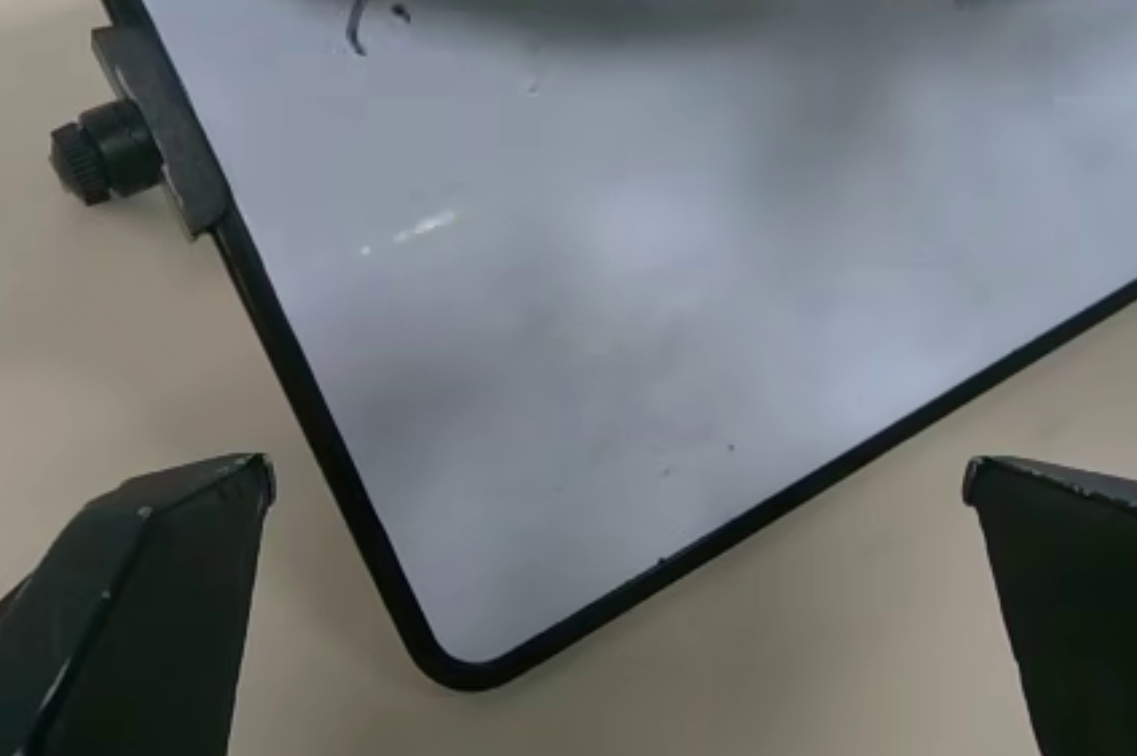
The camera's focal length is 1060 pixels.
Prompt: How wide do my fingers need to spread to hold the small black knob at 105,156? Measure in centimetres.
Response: 1.4

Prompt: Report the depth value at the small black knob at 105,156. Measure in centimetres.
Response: 15.0

